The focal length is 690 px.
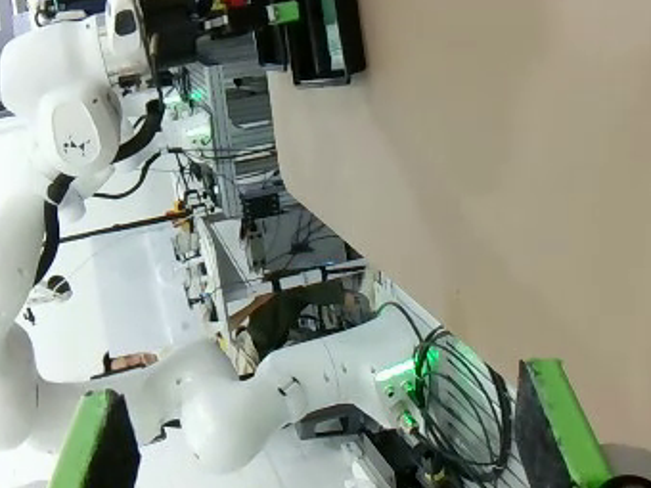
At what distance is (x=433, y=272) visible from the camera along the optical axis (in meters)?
0.663

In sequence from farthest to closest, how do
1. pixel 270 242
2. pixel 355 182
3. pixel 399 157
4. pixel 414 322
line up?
1. pixel 270 242
2. pixel 414 322
3. pixel 355 182
4. pixel 399 157

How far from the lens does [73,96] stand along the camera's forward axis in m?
0.716

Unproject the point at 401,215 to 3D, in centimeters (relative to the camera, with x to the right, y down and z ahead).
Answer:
(7.7, -2.9, 70.6)

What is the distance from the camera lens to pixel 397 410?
108.7 cm

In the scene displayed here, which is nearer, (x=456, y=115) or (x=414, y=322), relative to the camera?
(x=456, y=115)

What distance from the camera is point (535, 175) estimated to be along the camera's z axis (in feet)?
1.532

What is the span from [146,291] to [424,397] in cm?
199.0

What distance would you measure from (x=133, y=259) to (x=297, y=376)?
79.34 inches

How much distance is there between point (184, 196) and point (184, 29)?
7.524 feet

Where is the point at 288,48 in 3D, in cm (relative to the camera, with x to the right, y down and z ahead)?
(-4.8, -24.4, 84.9)

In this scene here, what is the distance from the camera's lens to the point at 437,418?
1067 millimetres

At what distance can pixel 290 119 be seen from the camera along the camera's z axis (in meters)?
1.021

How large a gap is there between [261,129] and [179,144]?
1.143 ft

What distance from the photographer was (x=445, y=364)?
1.013 metres

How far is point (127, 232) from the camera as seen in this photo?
2.923 metres

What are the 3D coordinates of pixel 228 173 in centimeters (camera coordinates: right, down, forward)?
(-37.0, -26.8, 262.6)

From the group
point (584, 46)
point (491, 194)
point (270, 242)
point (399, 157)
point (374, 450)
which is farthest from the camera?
point (270, 242)

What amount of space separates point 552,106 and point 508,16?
0.242 feet

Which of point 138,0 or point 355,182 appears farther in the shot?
point 355,182

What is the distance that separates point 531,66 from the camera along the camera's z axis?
0.438m

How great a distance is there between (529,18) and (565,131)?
7.9 cm

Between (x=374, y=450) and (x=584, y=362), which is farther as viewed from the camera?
(x=374, y=450)
